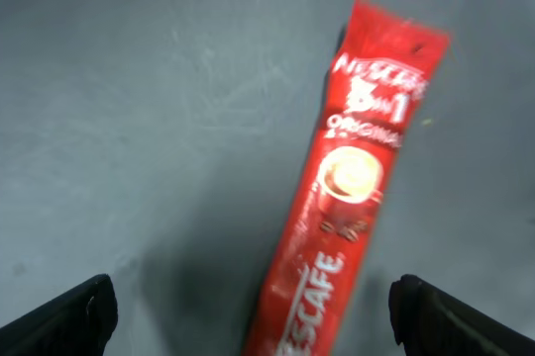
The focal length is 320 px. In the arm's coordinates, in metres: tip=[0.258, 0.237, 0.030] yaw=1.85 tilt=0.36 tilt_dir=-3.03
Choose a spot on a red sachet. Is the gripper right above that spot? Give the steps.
Red sachet: at (387, 59)
Going straight down, the gripper lands at: (251, 272)
Gap right in the image ≈ 0.039 m
Gap up in the image ≈ 0.069 m
Image right, in the arm's axes = (cos(yaw), sin(yaw)) = (cos(1.85), sin(1.85)) = (-0.276, 0.961)
Image up, in the arm's axes = (-sin(yaw), cos(yaw)) = (-0.961, -0.276)
Move = gap right · image right + gap up · image up = 0.039 · (-0.276, 0.961) + 0.069 · (-0.961, -0.276) = (-0.077, 0.018) m
New position = tip + move = (0.258, 0.237) + (-0.077, 0.018) = (0.181, 0.255) m
Distance to move = √((-0.077)² + 0.018²) = 0.079 m
Lined up (within 0.02 m)? 0.079 ≥ 0.02, so no
